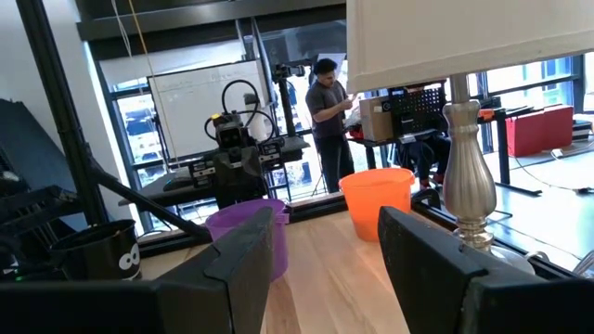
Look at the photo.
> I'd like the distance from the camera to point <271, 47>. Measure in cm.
359 centimeters.
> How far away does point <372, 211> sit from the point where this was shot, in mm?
574 millimeters.
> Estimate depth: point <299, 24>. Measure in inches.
141 inches.
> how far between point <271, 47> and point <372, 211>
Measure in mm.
3414 millimeters.
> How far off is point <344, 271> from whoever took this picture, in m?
0.51 meters.
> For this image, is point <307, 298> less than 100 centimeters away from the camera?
Yes.
